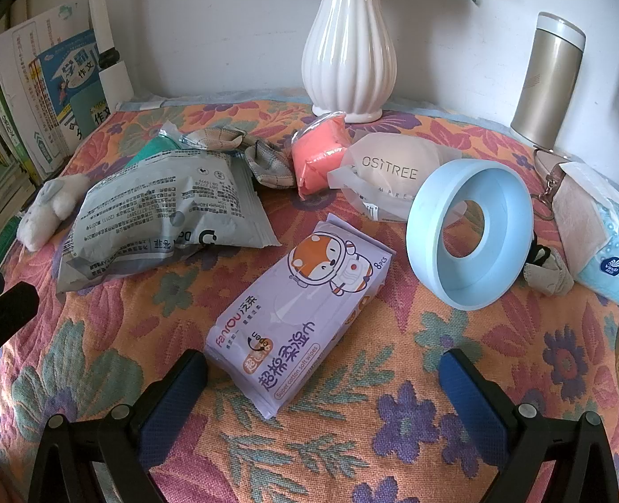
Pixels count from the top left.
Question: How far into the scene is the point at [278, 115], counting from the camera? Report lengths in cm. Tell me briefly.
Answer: In this image, the depth of the point at [278, 115] is roughly 26.2 cm.

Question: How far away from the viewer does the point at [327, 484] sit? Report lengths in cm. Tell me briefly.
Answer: The distance from the camera to the point at [327, 484] is 7.3 cm.

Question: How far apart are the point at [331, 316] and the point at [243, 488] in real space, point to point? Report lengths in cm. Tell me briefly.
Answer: The Euclidean distance from the point at [331, 316] to the point at [243, 488] measures 7.7 cm.

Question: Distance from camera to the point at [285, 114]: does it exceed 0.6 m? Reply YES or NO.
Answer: NO

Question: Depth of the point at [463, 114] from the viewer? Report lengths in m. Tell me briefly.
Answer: Along the camera's viewing axis, the point at [463, 114] is 0.285 m out.

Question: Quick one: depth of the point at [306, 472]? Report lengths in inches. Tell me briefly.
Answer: The point at [306, 472] lies at roughly 3.0 in from the camera.

